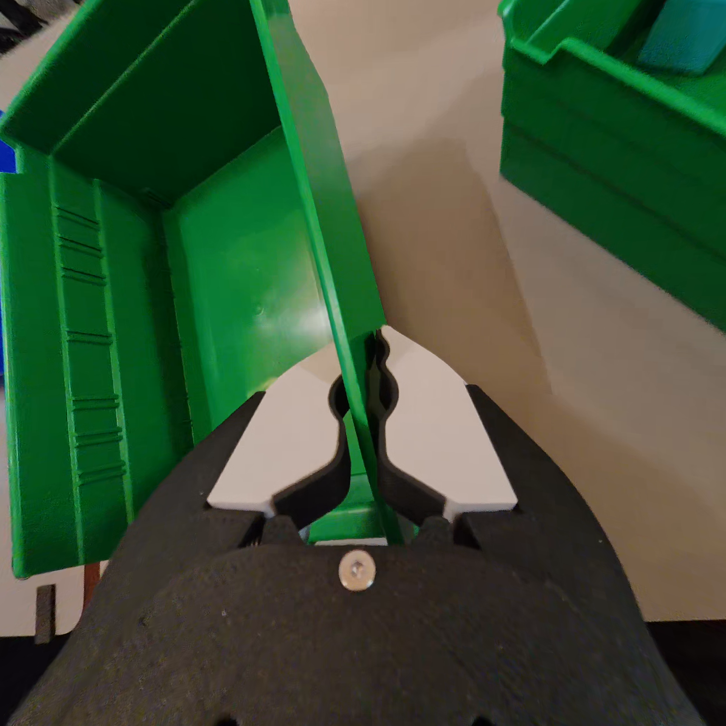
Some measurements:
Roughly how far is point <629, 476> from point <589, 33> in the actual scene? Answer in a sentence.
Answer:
The segment joining point <629, 476> and point <589, 33> has a length of 25.6 cm.
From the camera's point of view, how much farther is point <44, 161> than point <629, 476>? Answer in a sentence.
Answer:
Relative to the camera, point <44, 161> is deeper than point <629, 476> by 3.6 cm.
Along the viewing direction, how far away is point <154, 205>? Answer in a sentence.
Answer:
In this image, the depth of point <154, 205> is roughly 27.6 cm.
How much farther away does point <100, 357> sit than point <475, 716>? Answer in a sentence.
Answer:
The difference in camera distance, point <100, 357> minus point <475, 716>, is 17.1 cm.
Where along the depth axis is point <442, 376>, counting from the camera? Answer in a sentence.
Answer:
The depth of point <442, 376> is 10.0 cm.
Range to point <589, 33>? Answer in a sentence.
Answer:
In camera coordinates, point <589, 33> has a depth of 17.3 cm.
